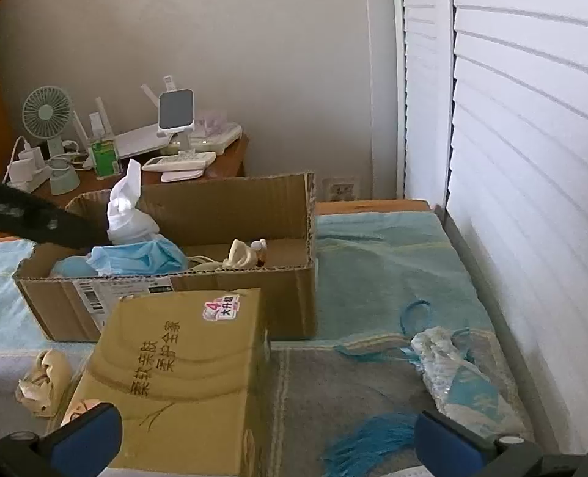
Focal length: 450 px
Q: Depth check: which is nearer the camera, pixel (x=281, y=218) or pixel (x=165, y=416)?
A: pixel (x=165, y=416)
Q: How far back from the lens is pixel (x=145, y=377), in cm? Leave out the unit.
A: 21.1
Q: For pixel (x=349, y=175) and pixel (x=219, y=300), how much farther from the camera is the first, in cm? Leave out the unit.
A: 79.2
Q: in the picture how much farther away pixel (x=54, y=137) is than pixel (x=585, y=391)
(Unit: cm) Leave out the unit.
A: 57.5
